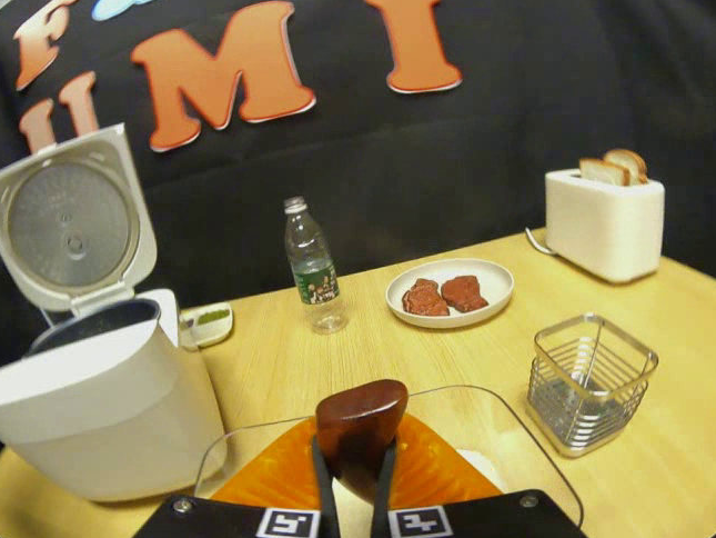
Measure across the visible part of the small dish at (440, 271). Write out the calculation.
Real span ≈ 20.6 cm
Opposite edges: (385, 297), (513, 289)
Span in the image = √((513 − 385)² + (297 − 289)²) = 128 px
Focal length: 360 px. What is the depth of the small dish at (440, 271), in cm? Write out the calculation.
Distance = focal length × real span ÷ span in the image = 360 × 20.6 ÷ 128 = 57.9 cm
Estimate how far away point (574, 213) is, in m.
0.486
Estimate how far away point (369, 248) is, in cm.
78.1
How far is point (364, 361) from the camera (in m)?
0.444
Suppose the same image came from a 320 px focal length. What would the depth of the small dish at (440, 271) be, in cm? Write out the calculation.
Distance = focal length × real span ÷ span in the image = 320 × 20.6 ÷ 128 = 51.5 cm
